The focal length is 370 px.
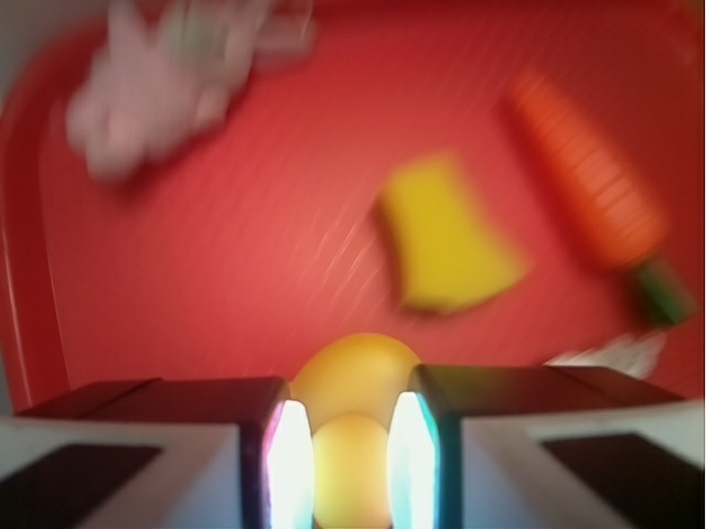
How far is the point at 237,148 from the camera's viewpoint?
158mm

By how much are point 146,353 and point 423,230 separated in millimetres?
125

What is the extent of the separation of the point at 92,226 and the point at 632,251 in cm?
23.9

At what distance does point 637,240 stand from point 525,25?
0.387 feet

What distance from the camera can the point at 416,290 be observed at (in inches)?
5.38

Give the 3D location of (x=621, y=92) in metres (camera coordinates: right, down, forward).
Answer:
(0.147, -0.091, 0.172)

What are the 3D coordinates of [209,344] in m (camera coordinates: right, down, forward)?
(-0.053, 0.032, 0.153)

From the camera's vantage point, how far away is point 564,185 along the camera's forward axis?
0.529ft

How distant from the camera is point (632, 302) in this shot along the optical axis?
16.3cm

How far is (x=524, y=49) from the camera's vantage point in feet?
0.56

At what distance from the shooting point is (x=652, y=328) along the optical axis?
0.534 feet

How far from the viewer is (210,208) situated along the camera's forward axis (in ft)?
0.51

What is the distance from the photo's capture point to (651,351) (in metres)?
0.16

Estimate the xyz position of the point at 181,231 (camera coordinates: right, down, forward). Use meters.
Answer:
(-0.066, -0.016, 0.155)

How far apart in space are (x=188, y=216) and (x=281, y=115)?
0.06m

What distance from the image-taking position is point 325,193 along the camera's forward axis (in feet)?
0.52

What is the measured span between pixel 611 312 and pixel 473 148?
0.10 metres

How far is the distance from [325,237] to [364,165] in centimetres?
3.7
